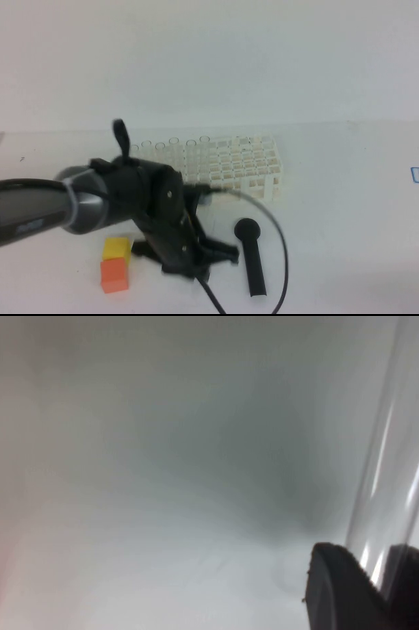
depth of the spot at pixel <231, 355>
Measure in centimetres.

11.8 centimetres

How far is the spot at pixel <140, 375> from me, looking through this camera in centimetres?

11.9 centimetres

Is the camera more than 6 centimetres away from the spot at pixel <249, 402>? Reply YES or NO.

YES

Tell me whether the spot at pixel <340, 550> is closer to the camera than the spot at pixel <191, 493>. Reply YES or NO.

YES

